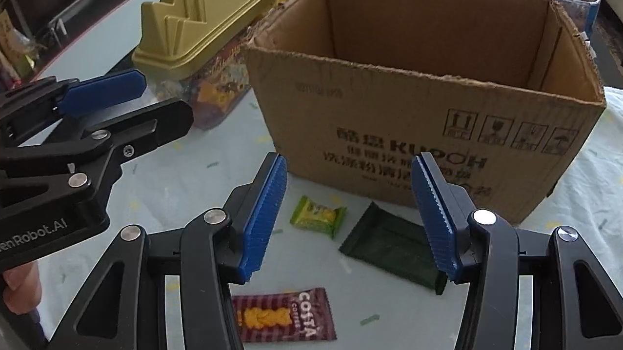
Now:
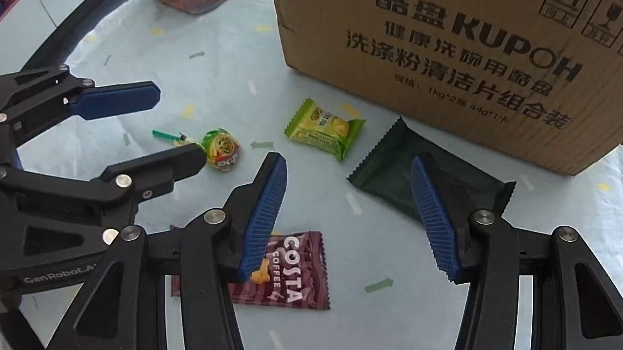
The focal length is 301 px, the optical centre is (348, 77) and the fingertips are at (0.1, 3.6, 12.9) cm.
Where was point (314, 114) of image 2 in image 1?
[310, 206]
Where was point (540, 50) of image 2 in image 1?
[453, 154]
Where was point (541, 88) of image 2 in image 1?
[463, 175]
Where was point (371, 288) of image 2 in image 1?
[365, 322]
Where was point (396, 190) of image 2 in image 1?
[375, 254]
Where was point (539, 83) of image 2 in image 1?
[460, 172]
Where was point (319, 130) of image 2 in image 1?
[314, 218]
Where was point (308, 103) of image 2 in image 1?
[304, 199]
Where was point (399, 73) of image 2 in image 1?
[364, 174]
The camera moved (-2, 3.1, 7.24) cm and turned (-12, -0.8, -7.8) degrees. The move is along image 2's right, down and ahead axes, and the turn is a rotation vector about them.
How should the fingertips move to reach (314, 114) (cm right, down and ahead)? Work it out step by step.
In image 1: (310, 206)
Lens distortion: too large to triangulate
Estimated depth ≈ 19.1 cm
Right of the camera = (x − centre x) × depth ÷ focal length = (314 − 348) × 19.1 ÷ 301 = -2.2 cm
Down from the camera = (y − centre y) × depth ÷ focal length = (114 − 77) × 19.1 ÷ 301 = 2.3 cm
Offset = (right, down, depth) − fingertips = (-2.2, 2.3, 19.1) − (0.1, 3.6, 12.9) = (-2.3, -1.3, 6.2) cm
Is that point where the fingertips would close? no
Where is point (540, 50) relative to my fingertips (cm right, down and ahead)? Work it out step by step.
In image 1: (453, 154)
Lens distortion: too large to triangulate
Estimated depth ≈ 11.2 cm
Right of the camera ≈ 8.4 cm
Down from the camera ≈ -1.2 cm
Offset = (right, down, depth) − fingertips = (8.4, -1.2, 11.2) − (0.1, 3.6, 12.9) = (8.3, -4.8, -1.7) cm
Is that point where the fingertips would close? no
